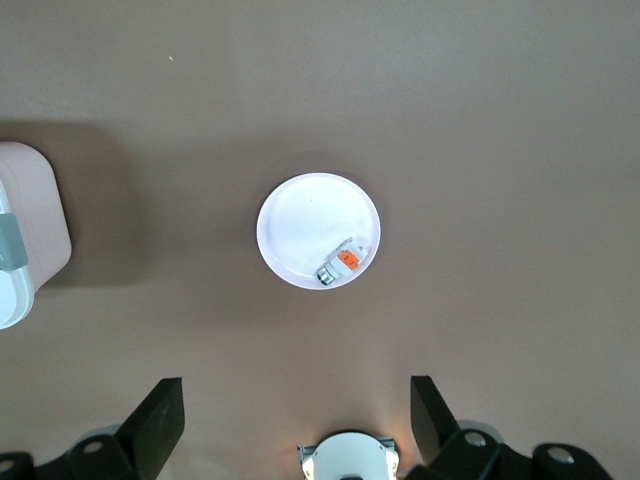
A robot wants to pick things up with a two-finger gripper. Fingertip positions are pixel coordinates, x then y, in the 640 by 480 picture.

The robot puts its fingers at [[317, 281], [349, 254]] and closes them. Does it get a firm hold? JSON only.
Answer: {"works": false, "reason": "too_narrow"}

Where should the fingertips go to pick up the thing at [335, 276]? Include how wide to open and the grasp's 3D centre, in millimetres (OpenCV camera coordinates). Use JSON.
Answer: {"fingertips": [[330, 243], [347, 284]], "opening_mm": 75, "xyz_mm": [27, 36, 607]}

